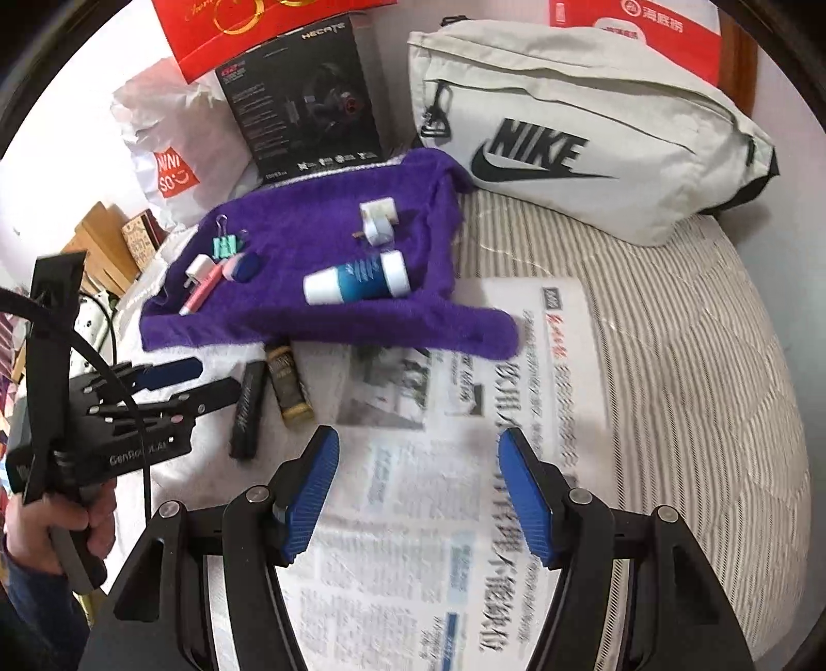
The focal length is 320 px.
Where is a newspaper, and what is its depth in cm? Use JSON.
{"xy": [417, 572], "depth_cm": 14.4}
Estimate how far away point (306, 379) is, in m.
0.226
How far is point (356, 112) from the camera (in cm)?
32.5
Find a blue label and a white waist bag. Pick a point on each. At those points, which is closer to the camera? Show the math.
Blue label: pixel (362, 280), depth ≈ 21.8 cm
White waist bag: pixel (586, 124), depth ≈ 19.1 cm
Compare the depths: 19.1 < 21.8
Closer: white waist bag
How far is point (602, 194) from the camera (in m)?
0.228
